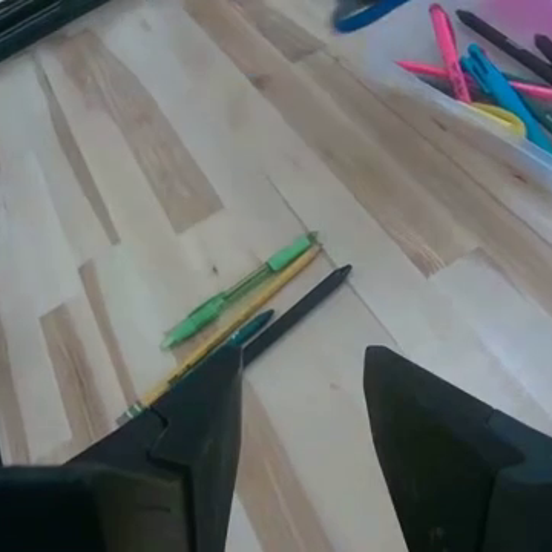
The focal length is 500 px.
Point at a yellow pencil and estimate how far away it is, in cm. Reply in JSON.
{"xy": [298, 266], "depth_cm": 36.6}
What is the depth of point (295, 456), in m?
0.30
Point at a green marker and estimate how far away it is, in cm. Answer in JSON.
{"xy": [206, 313], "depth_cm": 36.2}
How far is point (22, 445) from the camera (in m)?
0.35
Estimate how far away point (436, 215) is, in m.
0.36
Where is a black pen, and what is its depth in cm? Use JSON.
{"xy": [506, 45], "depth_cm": 41.0}
